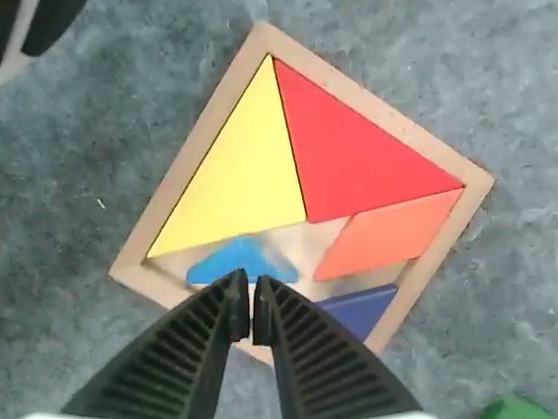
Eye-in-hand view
The distance between the lens and pixel (106, 75) is 7.4 in.
The 3D distance between pixel (309, 187) and pixel (226, 27) comes to 3.0 in.
Looking through the camera, pixel (322, 312) is about 4.3 in away.
Pixel (387, 326) has a depth from the camera of 8.3 in.
